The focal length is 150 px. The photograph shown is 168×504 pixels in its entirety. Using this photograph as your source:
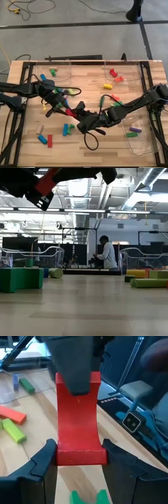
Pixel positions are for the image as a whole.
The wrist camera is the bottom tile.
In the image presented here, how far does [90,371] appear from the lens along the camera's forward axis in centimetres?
8.9

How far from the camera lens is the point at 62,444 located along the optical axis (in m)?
0.10

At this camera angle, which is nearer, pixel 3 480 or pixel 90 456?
pixel 3 480

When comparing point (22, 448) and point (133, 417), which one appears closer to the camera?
point (22, 448)

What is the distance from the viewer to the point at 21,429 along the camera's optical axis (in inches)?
13.90

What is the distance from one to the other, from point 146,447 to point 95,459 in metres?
0.35

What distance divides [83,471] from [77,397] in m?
0.24

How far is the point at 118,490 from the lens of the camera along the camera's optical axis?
77 mm

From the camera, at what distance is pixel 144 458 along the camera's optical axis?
379 millimetres

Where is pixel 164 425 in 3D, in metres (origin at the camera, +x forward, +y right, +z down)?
(0.711, 0.349, 0.024)

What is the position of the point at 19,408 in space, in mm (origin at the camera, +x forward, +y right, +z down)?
(405, -182, -32)

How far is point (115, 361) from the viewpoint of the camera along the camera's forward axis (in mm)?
2277

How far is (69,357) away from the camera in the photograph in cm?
9.0

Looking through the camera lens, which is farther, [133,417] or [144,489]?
[133,417]

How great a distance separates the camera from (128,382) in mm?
2224

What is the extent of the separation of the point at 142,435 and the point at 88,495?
0.23m

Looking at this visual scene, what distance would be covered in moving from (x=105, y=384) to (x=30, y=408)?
7.041 ft
